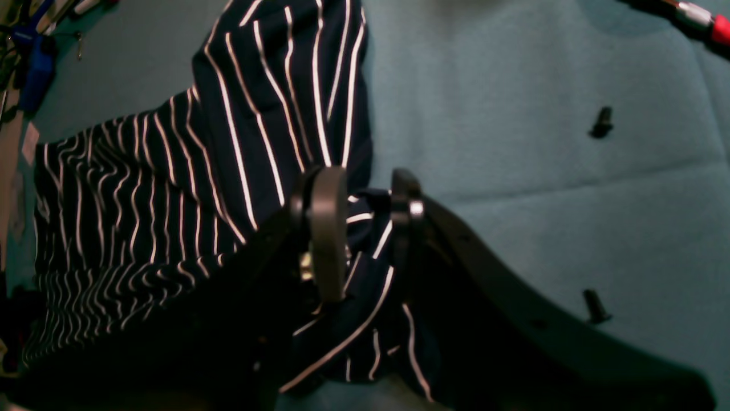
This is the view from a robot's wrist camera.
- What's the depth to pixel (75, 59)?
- ~51 cm.
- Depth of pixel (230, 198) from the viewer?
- ~28 cm.
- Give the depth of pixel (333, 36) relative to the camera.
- ~24 cm.
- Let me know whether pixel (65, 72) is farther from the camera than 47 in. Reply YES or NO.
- NO.
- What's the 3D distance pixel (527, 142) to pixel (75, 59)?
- ~69 cm.
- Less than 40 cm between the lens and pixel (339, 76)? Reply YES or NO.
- YES.
